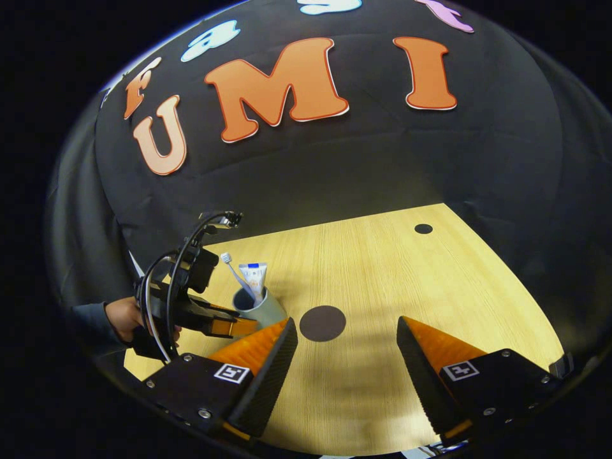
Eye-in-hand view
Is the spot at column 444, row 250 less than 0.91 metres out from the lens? yes
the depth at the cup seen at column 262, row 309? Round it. ~0.31 metres
